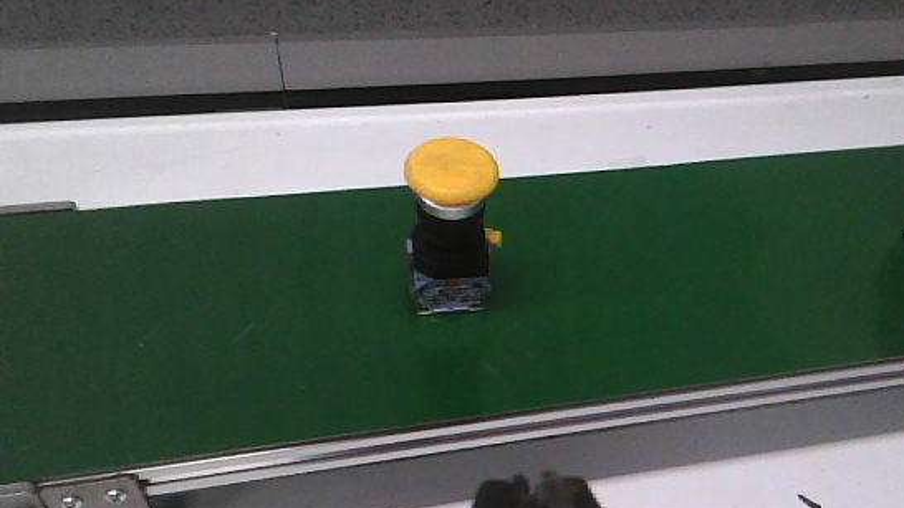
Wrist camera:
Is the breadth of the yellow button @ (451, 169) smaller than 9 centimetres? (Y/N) Y
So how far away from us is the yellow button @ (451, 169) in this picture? 31.9 centimetres
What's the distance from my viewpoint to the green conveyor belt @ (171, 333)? 34.9 centimetres
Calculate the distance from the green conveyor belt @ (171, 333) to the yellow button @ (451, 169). 14.2 centimetres
